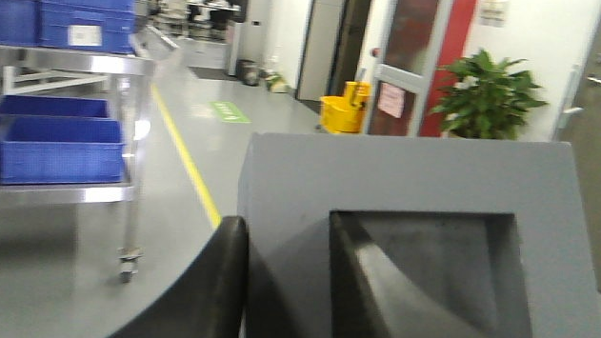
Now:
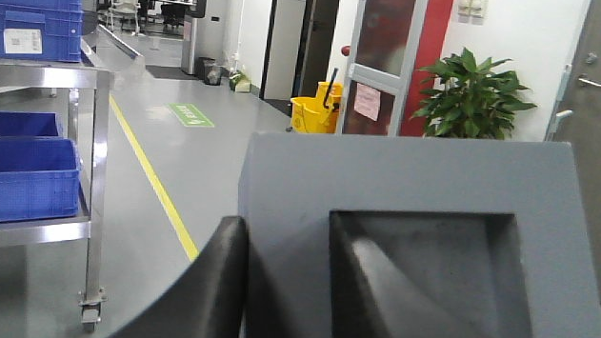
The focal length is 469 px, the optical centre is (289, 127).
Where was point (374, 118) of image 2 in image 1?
[397, 115]
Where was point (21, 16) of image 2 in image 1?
[85, 15]
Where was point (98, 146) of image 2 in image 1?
[139, 122]
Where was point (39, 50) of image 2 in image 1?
[98, 43]
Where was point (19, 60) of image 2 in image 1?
[81, 50]
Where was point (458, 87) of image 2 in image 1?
[476, 85]
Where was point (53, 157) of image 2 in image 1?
[103, 133]
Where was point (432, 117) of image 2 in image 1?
[448, 113]
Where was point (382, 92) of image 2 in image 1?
[405, 91]
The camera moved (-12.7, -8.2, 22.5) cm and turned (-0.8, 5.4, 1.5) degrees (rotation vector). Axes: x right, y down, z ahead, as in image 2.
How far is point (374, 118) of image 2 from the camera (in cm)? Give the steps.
In image 1: (397, 115)
Lens distortion: small
With the camera's turn undone = (397, 115) rotated by (0.8, -5.4, -1.5) degrees = (351, 106)
Parallax in x = 351 − 374 = -23 px
Pixels from centre = 351 − 289 = 62 px
Depth = (focal length × move right − pixels from centre × move ahead) ÷ parallax = (469 × (-12.7) − 62 × 22.5) ÷ (-23) = (-5956.3 − 1395) ÷ (-23) = -7351.3 ÷ (-23) = 319.6 cm
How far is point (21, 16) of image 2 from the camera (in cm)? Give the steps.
In image 1: (85, 15)
Lens distortion: small
With the camera's turn undone = (85, 15) rotated by (0.8, -5.4, -1.5) degrees = (26, 9)
Parallax in y = 9 − 16 = -7 px, too small to triangulate
Depth by eye ≈ 135.9 cm
